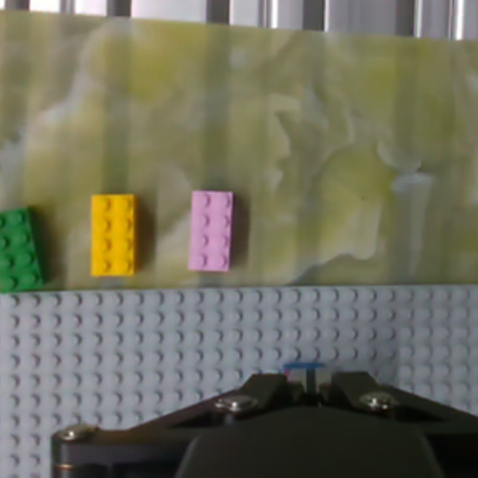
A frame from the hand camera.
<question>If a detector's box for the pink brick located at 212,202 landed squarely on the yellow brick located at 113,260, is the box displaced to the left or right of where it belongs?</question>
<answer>left</answer>
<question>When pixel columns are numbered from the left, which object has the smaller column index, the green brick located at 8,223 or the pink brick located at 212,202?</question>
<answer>the green brick</answer>
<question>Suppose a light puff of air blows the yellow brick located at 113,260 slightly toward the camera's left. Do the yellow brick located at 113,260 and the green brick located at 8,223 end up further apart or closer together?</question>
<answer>closer together</answer>
